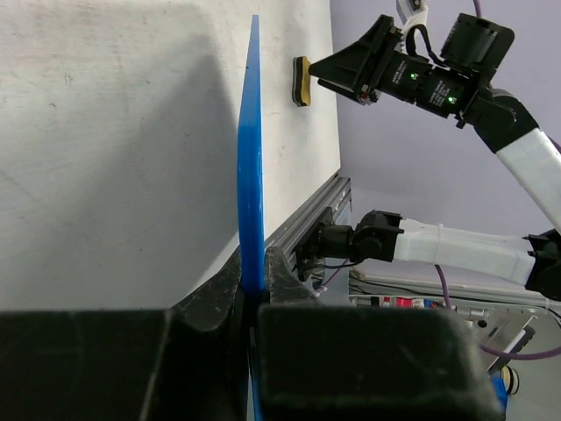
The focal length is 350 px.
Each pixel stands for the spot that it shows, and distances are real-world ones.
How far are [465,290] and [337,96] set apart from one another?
57.2 centimetres

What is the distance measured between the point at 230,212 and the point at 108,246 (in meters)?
0.157

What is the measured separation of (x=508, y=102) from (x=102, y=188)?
0.481 meters

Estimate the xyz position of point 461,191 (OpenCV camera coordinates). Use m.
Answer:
(0.436, -0.052, 0.794)

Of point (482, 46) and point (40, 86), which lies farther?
point (482, 46)

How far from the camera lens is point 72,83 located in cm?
20.5

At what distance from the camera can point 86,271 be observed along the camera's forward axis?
21.7 cm

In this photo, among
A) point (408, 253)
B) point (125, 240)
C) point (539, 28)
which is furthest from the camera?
point (539, 28)

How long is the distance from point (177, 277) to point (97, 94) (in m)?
0.156

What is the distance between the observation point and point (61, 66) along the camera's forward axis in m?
0.198

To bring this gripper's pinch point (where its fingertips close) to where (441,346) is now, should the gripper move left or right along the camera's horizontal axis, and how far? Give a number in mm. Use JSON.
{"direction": "right", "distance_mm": 21}

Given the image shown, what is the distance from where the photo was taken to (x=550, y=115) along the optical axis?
67.6cm

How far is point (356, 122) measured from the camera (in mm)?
821

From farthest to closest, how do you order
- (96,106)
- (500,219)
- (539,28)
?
(500,219)
(539,28)
(96,106)

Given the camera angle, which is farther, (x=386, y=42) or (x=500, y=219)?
(x=500, y=219)

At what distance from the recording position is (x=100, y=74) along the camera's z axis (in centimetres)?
22.2

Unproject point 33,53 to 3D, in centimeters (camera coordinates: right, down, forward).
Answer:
(-13.0, -8.7, 18.4)

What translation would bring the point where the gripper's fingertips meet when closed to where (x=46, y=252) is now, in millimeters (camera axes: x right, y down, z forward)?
(-124, 5, 44)

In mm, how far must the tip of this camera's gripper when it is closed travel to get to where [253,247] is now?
63

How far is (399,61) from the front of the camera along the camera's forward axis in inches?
18.13

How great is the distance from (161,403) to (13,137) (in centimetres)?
19.2

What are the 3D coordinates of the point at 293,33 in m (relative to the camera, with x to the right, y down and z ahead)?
(0.030, -0.277, 0.525)

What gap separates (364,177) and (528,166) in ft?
1.420

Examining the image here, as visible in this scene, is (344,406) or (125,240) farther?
(125,240)

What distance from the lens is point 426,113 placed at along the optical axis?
2.498 ft

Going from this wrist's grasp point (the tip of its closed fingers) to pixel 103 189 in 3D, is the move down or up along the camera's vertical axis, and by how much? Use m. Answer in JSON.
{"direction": "up", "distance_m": 0.033}

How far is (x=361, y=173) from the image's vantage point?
868 mm
